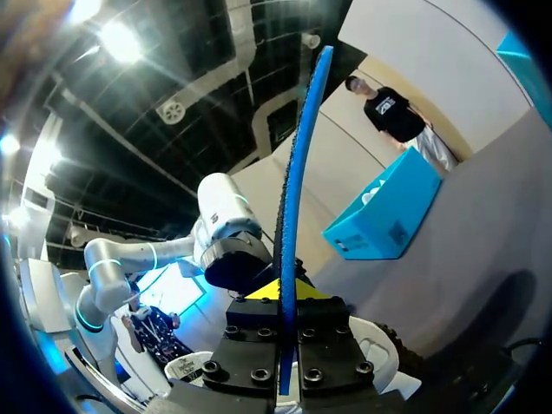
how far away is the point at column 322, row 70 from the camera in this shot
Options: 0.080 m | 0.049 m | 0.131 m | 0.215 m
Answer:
0.080 m
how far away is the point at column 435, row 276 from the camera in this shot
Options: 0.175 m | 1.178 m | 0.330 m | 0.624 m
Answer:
0.175 m
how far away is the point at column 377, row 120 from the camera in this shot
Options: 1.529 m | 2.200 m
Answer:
1.529 m
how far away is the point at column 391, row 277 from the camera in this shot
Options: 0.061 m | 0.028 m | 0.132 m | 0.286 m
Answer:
0.286 m
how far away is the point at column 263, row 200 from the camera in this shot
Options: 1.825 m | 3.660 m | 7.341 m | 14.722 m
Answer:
1.825 m
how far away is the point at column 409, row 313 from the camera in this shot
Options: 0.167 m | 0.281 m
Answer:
0.167 m
